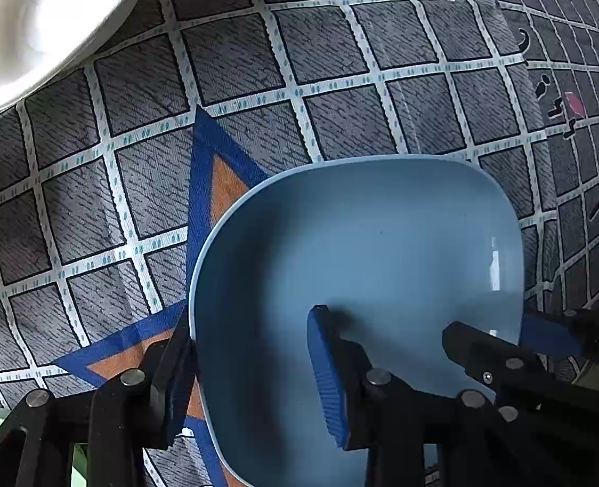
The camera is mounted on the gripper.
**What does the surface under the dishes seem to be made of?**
It seems to be covered with printed fabric.

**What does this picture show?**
Black gripper parts reach over a blue squarish dish on a grey checked cloth with a blue and orange star shape, with part of a white dish in the top left corner.

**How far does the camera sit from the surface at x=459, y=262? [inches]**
Around 6 inches.

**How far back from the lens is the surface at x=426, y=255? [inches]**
Around 5 inches.

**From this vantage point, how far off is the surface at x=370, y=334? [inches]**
Around 5 inches.

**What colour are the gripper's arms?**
The gripper's arms are mostly black.

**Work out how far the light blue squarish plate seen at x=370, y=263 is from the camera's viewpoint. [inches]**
Around 5 inches.

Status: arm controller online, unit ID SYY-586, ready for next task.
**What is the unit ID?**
SYY-586

